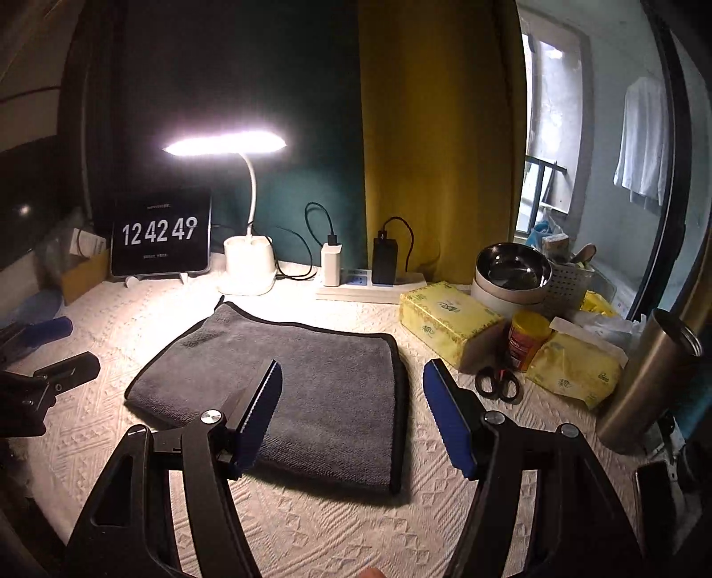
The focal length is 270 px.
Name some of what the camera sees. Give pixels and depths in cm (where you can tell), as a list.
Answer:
- jar (527, 338): 27.8 cm
- metal tumbler (645, 378)
- steel bowl (512, 271): 35.9 cm

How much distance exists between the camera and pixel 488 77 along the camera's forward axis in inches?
10.71

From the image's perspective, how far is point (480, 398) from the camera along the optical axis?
0.868ft

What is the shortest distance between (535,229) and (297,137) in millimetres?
428

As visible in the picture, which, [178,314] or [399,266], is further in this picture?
[399,266]

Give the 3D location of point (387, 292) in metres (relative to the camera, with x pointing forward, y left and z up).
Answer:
(0.432, -0.056, -0.003)

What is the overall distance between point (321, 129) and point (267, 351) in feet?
1.14

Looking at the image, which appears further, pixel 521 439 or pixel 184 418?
pixel 184 418

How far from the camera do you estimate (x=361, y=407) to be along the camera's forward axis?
24.8cm

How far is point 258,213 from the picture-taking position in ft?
1.56

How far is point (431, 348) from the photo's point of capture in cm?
33.7

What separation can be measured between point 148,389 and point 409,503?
0.914ft

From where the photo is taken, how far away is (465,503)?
16.1cm

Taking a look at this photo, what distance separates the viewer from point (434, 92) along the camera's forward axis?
315 mm

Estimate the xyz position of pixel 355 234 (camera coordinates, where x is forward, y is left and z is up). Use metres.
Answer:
(0.485, -0.005, 0.102)

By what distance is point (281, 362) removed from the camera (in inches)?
11.83

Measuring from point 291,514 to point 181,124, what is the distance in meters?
0.65

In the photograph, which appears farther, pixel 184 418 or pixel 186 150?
pixel 186 150
